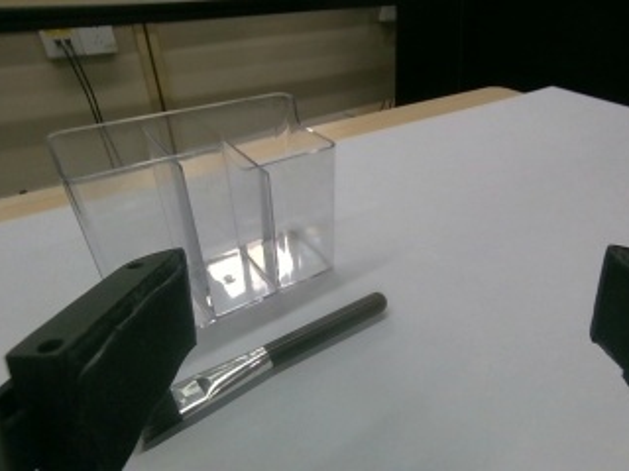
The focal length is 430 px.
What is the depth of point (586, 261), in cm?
29.1
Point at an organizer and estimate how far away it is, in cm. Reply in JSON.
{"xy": [203, 179], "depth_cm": 19.2}
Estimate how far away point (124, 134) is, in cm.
21.4
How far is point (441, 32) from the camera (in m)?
1.408
